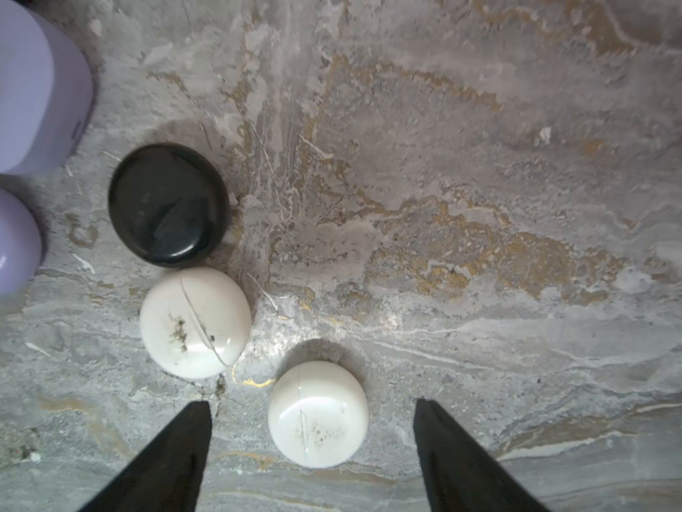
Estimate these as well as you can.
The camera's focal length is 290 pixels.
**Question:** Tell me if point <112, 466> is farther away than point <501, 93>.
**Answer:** yes

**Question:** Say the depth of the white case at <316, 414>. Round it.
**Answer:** That's 13 cm.

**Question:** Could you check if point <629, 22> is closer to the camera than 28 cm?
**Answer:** yes

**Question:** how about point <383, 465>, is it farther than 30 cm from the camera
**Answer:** no

